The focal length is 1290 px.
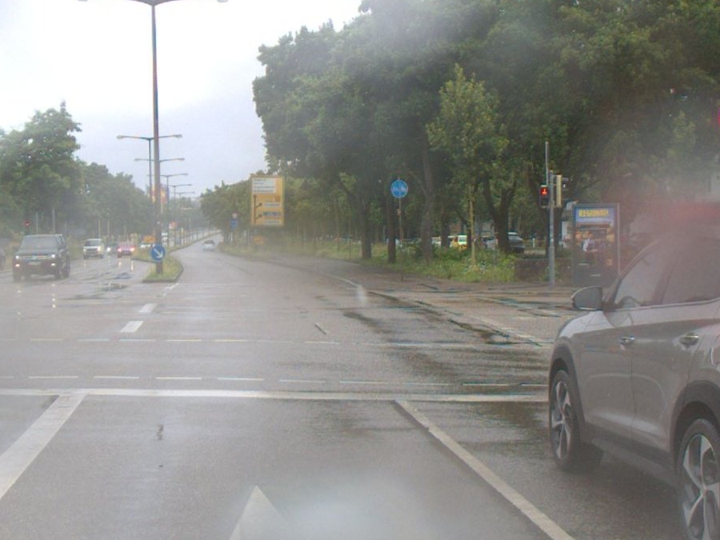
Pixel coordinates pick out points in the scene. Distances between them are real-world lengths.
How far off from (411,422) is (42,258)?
139 ft

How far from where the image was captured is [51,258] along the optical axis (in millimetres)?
51530

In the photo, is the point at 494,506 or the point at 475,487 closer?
the point at 494,506

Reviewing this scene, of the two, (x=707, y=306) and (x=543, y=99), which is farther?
(x=543, y=99)

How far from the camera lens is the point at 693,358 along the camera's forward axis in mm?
5885

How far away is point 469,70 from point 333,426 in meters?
42.8

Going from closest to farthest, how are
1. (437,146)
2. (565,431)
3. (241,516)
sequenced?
(241,516) < (565,431) < (437,146)

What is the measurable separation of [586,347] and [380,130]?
44.6 metres

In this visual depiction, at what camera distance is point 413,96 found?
51881 millimetres

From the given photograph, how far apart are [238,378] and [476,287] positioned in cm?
2708

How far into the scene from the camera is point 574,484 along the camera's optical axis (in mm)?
8603

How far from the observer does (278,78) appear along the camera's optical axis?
2899 inches

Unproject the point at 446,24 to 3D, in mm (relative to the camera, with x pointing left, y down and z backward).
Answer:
(-3427, -9408, -52055)

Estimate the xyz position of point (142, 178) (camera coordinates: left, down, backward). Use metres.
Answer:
(7.96, -3.21, -46.85)

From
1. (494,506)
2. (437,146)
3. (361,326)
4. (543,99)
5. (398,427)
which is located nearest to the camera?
(494,506)

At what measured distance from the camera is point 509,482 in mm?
8485

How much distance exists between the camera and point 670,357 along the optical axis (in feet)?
23.2

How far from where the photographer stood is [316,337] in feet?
67.1

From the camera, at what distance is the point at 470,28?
52378 millimetres

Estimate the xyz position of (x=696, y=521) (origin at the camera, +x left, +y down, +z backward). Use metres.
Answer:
(-1.47, 1.05, -5.81)

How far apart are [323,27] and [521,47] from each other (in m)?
22.9

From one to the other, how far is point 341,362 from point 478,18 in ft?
122

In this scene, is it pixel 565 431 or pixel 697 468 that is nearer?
pixel 697 468
